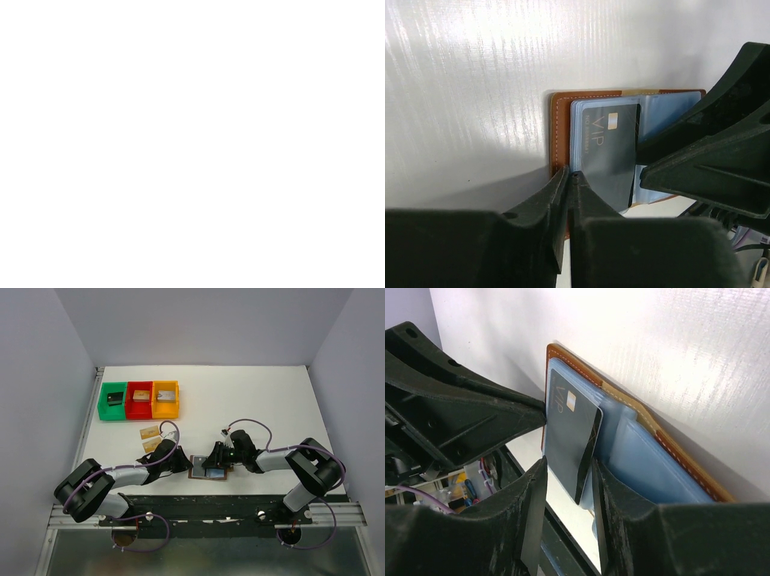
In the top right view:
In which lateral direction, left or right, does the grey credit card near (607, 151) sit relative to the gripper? Right.
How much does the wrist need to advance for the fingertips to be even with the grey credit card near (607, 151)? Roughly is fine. Approx. 2 cm.
